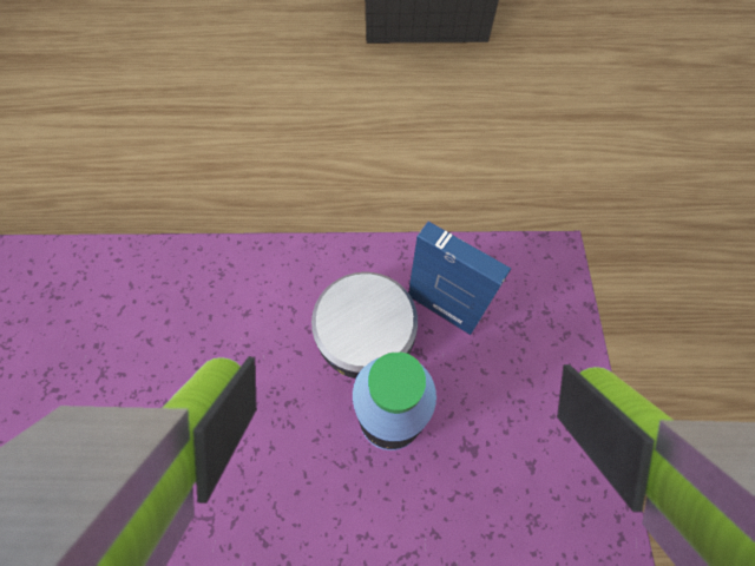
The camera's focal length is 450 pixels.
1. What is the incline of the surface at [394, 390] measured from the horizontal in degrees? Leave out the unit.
0
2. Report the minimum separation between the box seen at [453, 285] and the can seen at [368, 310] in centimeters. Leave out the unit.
0.7
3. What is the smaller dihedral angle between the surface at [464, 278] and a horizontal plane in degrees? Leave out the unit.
90
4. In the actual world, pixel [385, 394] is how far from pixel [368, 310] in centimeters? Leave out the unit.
13.4
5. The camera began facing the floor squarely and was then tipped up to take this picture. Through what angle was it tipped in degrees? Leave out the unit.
24
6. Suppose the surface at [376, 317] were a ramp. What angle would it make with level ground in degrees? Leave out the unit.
0
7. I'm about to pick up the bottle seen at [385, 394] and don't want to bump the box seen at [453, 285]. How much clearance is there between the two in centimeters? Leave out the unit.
7.0
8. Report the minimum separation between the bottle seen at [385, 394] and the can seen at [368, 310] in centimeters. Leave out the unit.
0.6
